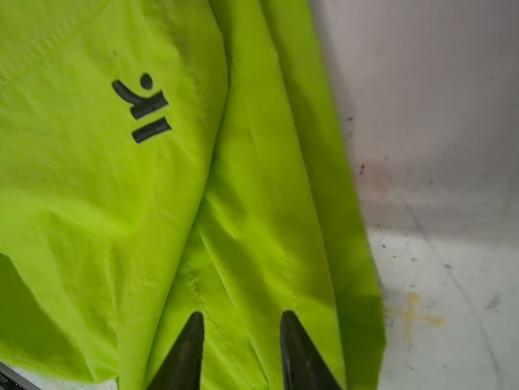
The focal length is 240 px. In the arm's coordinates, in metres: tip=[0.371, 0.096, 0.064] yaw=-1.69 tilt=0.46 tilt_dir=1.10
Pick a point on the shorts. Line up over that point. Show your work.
Shorts: pixel (54, 147)
Where the gripper would land: (266, 274)
Error right in the image ≈ -0.124 m
Error up in the image ≈ 0.054 m
Image right, in the arm's axes = (cos(yaw), sin(yaw)) = (cos(-1.69), sin(-1.69)) = (-0.119, -0.993)
Image up, in the arm's axes = (-sin(yaw), cos(yaw)) = (0.993, -0.119)
Move = error right × image right + error up × image up = -0.124 × (-0.119, -0.993) + 0.054 × (0.993, -0.119) = (0.068, 0.117) m
New position = tip + move = (0.371, 0.096) + (0.068, 0.117) = (0.439, 0.213) m
Distance to move = √(0.068² + 0.117²) = 0.135 m
Already lined up (within 0.02 m)? 0.135 ≥ 0.02, so no
